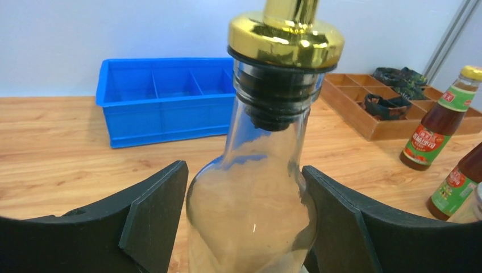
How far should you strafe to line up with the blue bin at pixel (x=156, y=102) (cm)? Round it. 14 left
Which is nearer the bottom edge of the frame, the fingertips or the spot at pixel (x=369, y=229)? the spot at pixel (x=369, y=229)
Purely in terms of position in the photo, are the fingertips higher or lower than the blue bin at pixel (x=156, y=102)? lower
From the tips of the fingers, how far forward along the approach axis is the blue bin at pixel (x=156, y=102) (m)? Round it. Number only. 0.20
